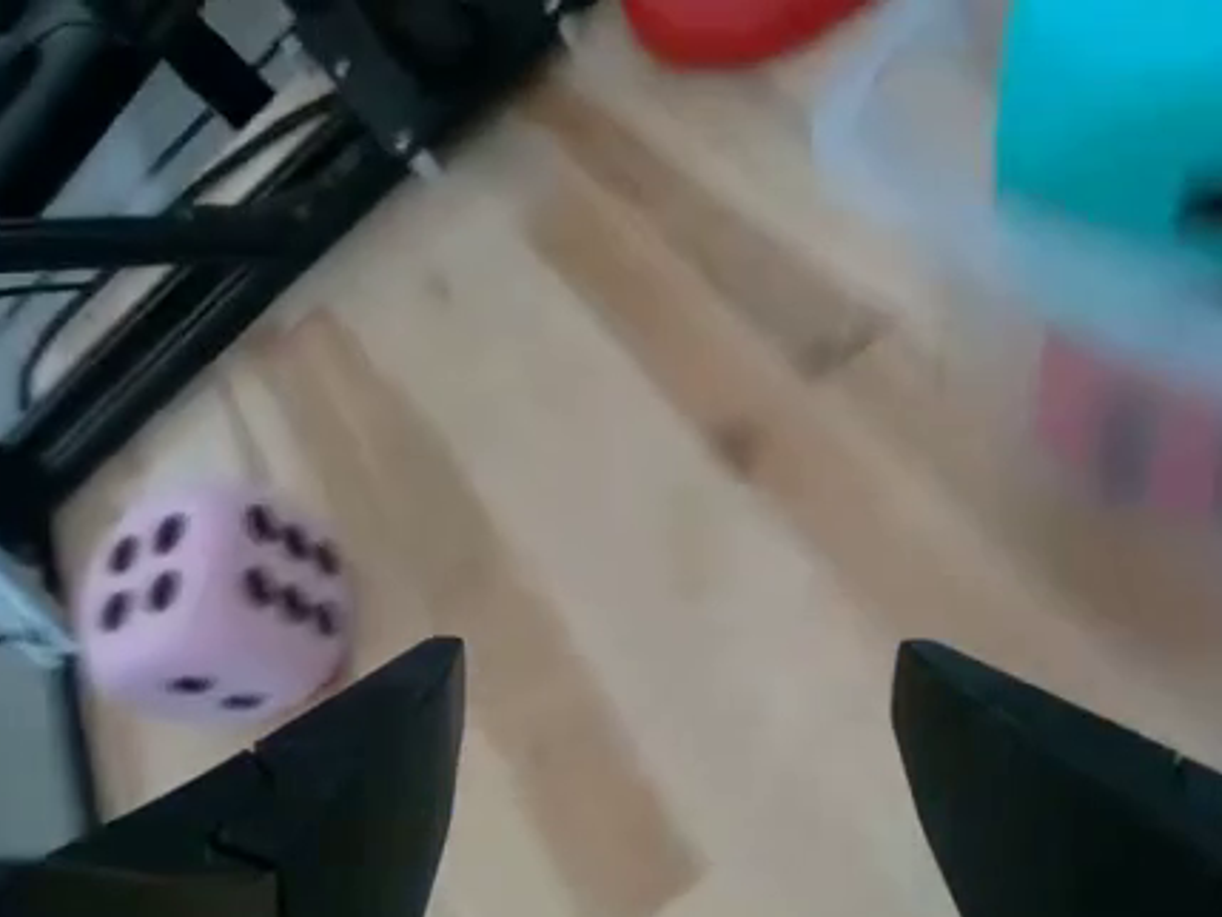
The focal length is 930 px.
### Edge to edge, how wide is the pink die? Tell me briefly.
106 millimetres

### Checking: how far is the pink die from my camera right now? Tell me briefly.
343 millimetres or so.

